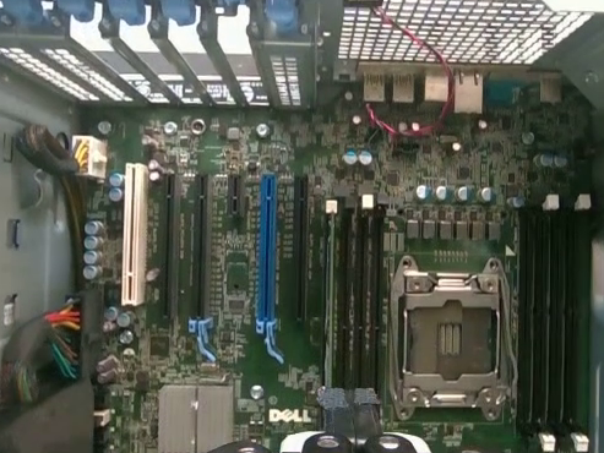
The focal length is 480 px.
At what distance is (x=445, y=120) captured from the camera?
1.002 feet

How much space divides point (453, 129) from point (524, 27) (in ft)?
0.297

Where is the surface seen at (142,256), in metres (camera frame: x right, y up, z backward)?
(-0.098, -0.019, -0.303)

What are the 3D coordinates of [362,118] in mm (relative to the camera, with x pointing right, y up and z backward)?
(38, 69, -306)

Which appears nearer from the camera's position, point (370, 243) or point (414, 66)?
point (414, 66)

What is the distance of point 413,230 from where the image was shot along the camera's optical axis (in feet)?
0.984

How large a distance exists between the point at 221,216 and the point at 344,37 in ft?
0.435

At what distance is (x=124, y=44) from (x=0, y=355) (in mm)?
162

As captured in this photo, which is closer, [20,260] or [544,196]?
[20,260]

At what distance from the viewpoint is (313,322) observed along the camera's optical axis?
1.002 ft

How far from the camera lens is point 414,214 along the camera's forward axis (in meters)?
0.305

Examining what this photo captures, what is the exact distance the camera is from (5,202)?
0.244 metres

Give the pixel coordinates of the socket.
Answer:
[449,342]

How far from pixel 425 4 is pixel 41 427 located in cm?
26.0

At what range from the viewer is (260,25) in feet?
0.653

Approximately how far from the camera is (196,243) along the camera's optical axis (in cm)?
30.5

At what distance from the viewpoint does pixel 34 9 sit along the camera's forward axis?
19.5cm
